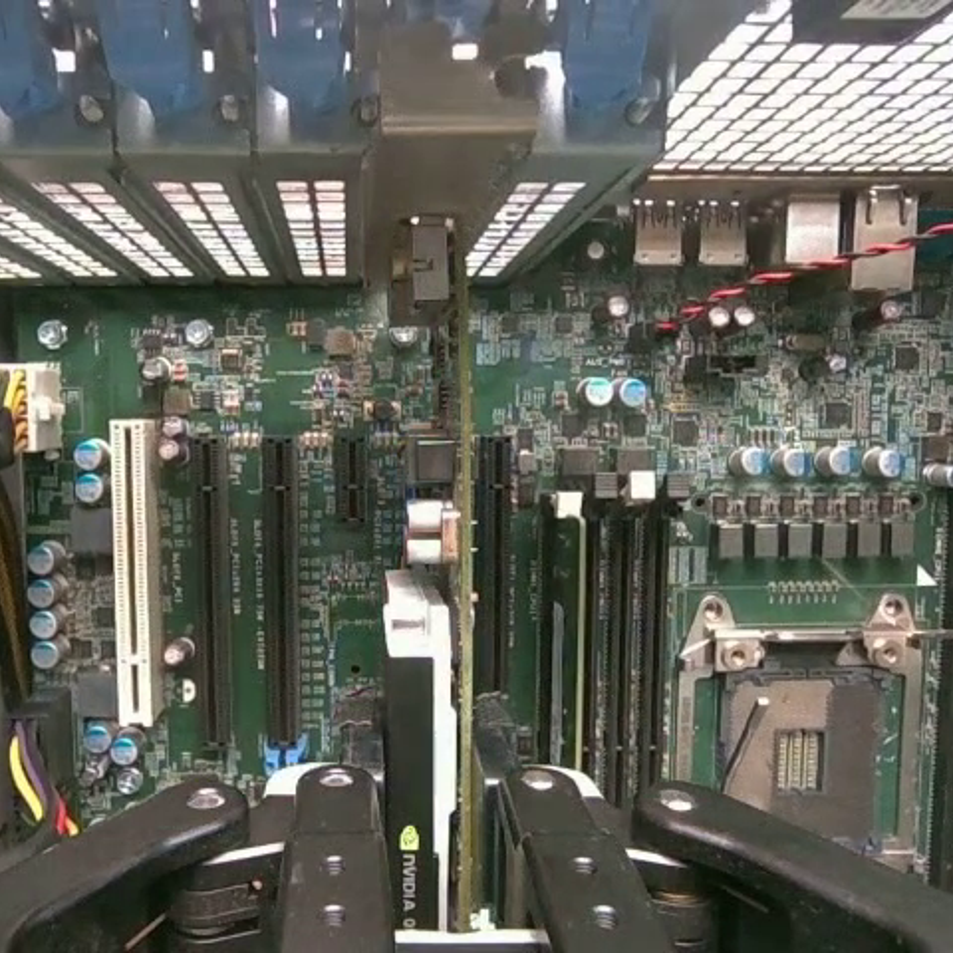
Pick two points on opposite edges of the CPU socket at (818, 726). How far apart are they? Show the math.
True span: about 7.6 cm
Endpoints: (675, 719), (919, 731)
Span in pixels = sqrt((919 - 675)^2 + (731 - 719)^2) = 244 px
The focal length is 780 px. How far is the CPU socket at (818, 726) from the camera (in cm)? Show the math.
Depth = focal length * true span / span in pixels = 780 * 7.6 / 244 = 24.3 cm
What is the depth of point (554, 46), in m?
0.109
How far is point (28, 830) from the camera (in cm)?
17.9
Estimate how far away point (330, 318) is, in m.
0.224
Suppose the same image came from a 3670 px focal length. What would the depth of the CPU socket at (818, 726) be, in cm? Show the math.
Depth = focal length * true span / span in pixels = 3670 * 7.6 / 244 = 114.3 cm
